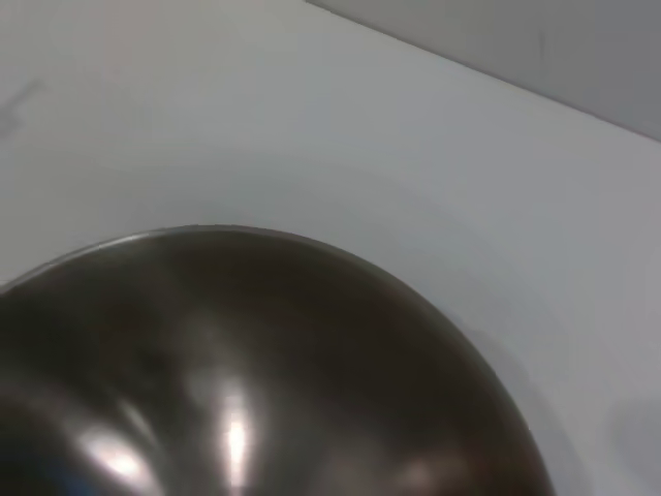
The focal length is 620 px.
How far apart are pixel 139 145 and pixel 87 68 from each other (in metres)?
0.063

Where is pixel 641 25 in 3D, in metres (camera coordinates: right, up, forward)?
(0.139, 0.102, 0.287)

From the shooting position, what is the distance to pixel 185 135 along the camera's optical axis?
1.045 feet

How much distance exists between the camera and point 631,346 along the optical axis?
26.5 cm

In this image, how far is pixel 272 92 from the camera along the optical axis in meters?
0.335

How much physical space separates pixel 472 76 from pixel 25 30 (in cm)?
25.2

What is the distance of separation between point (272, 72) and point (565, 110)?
15.9cm

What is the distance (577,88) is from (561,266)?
4.24 inches

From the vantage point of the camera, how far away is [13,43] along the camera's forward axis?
35.2 cm

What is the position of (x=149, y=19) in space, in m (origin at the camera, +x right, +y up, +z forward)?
(-0.107, 0.131, 0.360)

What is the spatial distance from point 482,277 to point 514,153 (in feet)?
0.253

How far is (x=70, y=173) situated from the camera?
305 millimetres

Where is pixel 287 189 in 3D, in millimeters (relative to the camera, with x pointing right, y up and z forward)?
(-24, 29, 302)

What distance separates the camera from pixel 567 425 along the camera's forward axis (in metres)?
0.248

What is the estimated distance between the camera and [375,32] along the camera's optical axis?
1.187ft

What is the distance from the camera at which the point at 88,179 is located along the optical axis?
0.305m

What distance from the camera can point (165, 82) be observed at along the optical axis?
1.103 feet

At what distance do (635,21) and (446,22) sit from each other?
0.094m
